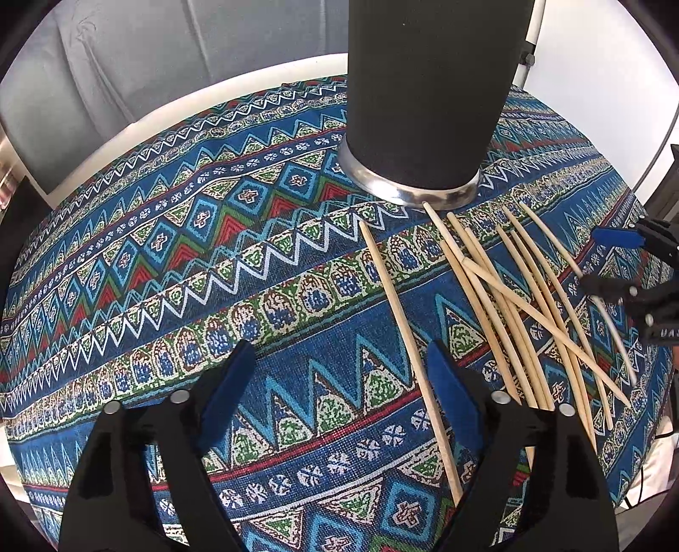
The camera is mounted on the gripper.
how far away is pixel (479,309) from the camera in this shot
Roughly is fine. around 13 cm
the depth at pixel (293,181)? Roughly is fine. around 18 cm
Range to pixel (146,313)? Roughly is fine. around 13 cm
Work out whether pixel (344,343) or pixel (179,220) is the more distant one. pixel (179,220)
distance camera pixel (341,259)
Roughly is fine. around 14 cm
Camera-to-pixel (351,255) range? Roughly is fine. around 14 cm
